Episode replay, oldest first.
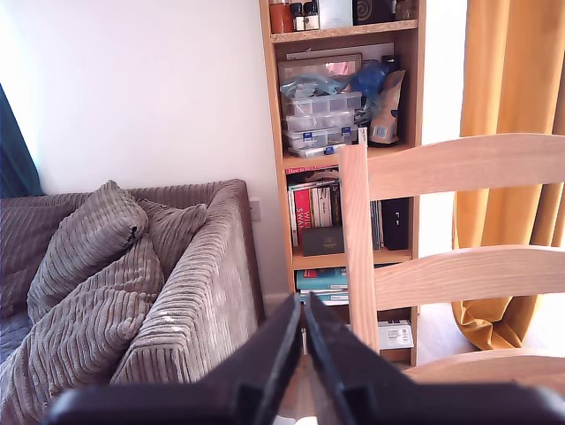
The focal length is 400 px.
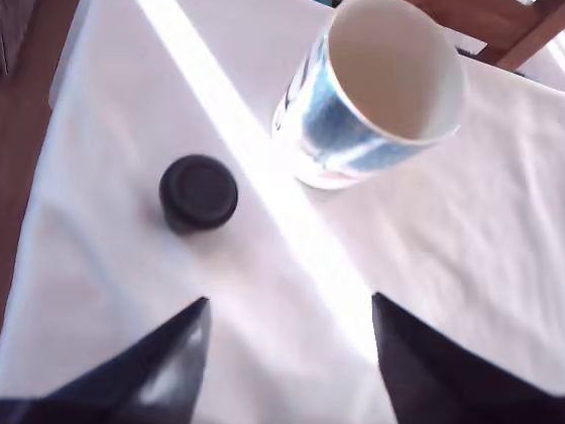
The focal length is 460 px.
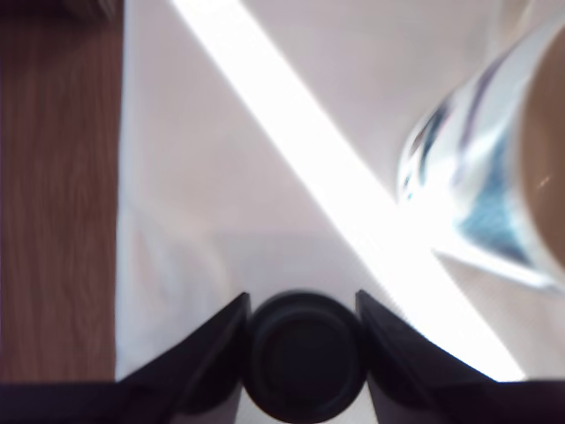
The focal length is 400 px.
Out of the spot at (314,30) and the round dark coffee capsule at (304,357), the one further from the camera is the spot at (314,30).
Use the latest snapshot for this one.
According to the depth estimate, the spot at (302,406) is 0.1 m from the camera.
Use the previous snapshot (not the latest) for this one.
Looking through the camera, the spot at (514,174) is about 0.3 m away.
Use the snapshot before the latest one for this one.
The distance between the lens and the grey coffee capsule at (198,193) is 0.2 m.
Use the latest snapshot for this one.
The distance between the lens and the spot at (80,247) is 0.7 m.
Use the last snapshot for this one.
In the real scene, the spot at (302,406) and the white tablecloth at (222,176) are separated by 0.1 m, point to point.
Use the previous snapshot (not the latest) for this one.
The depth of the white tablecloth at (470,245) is 0.3 m.
